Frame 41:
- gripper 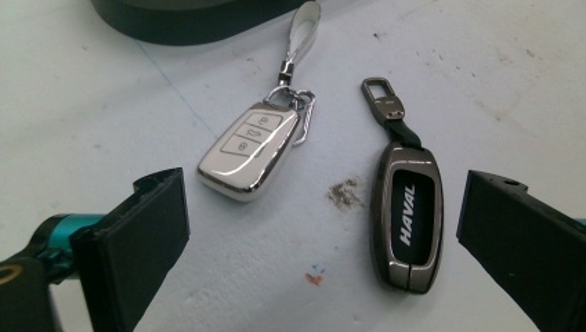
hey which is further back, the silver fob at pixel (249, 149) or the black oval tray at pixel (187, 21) The black oval tray, it's more distant.
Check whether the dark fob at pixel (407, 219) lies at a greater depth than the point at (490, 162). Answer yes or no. No.
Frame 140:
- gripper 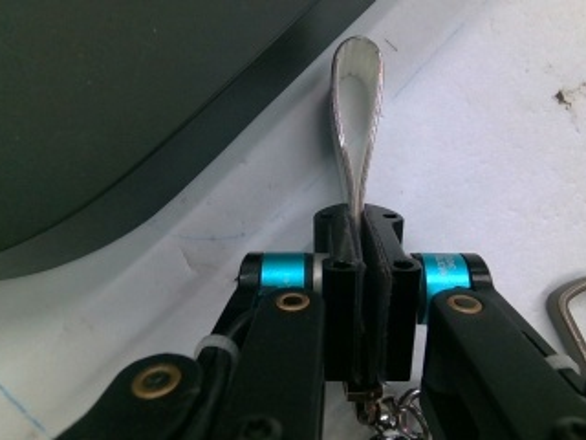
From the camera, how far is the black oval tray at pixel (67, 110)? Roughly 116 mm.
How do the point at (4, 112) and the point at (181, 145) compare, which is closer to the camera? Going with the point at (181, 145).
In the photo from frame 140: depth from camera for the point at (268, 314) The camera is 68 mm from the point at (268, 314).
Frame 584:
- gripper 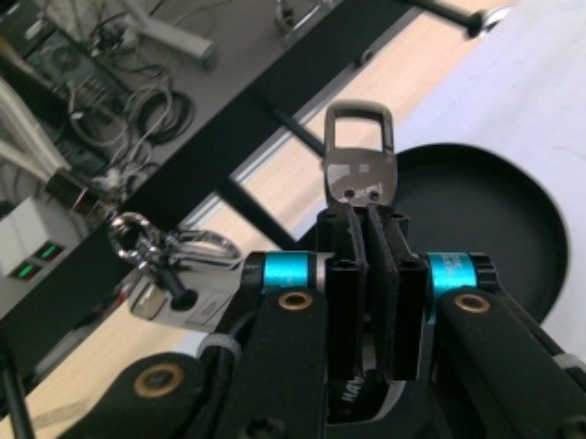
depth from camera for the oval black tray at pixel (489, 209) The camera is 282 mm from the oval black tray at pixel (489, 209).
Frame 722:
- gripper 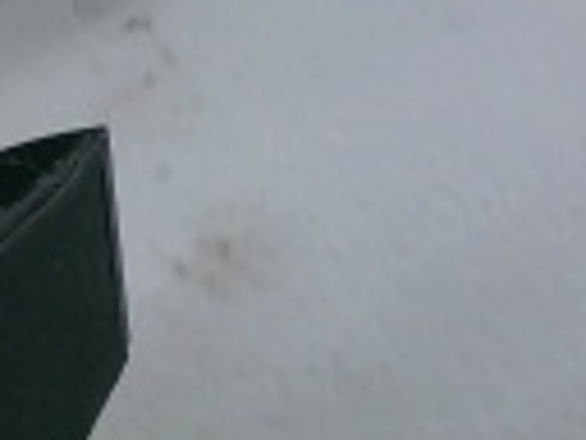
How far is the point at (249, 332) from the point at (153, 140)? Just about 43 mm.
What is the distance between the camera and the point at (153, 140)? It's 188 mm away.
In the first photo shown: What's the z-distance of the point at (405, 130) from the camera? Maybe 199 mm.
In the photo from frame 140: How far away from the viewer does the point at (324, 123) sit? I'd estimate 119 mm.
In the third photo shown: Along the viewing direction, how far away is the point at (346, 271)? I'd estimate 83 mm.
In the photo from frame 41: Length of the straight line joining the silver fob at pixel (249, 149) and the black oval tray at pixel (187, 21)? Looks like 114 mm.
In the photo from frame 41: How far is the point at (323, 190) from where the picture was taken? Roughly 186 mm from the viewpoint.
